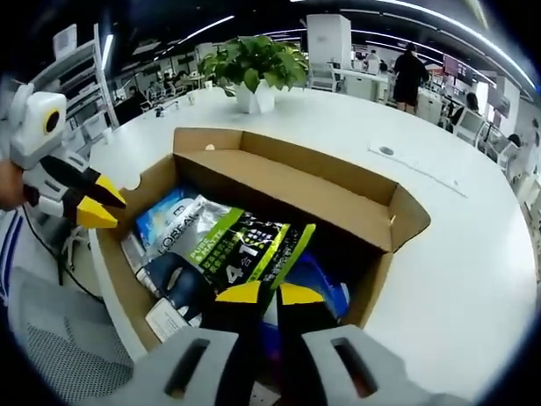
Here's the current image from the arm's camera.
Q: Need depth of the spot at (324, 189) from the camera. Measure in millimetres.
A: About 225 mm from the camera.
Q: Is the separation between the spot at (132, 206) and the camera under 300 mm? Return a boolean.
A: true
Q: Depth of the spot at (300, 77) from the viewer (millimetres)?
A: Approximately 496 mm.
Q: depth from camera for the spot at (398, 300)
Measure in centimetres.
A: I'd estimate 15.1 cm.
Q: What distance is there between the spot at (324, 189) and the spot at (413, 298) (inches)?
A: 7.1 in or so.
